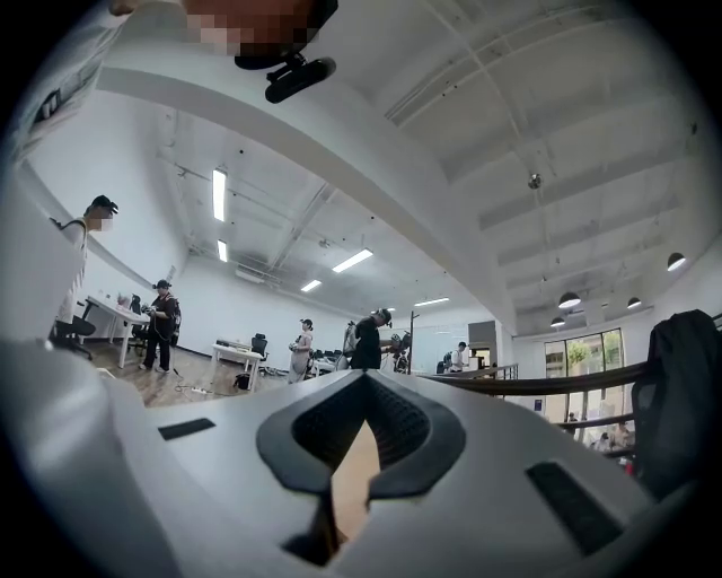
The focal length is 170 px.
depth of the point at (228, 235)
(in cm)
Close to 395.3 centimetres.
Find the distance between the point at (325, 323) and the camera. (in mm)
Close to 6666 millimetres.
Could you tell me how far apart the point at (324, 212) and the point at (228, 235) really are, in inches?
Just about 121.9 inches.
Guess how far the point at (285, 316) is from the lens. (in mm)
Its depth is about 5872 millimetres.
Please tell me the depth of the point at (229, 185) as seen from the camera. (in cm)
244.9 centimetres from the camera.
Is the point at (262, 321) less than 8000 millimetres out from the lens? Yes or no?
yes
